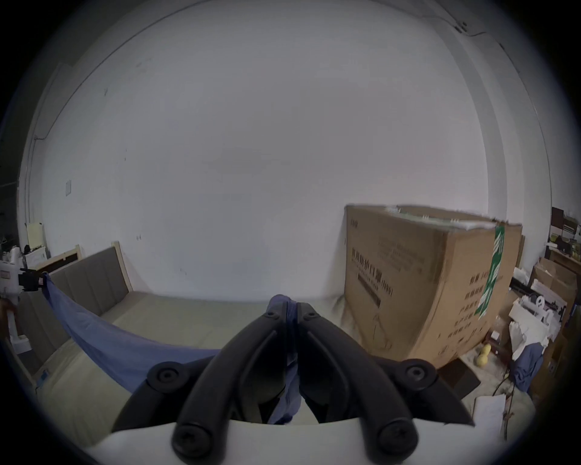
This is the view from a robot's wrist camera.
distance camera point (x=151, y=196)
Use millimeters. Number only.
777
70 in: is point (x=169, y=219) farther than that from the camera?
no
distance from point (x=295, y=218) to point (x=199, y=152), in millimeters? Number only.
604
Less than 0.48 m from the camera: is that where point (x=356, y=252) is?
no
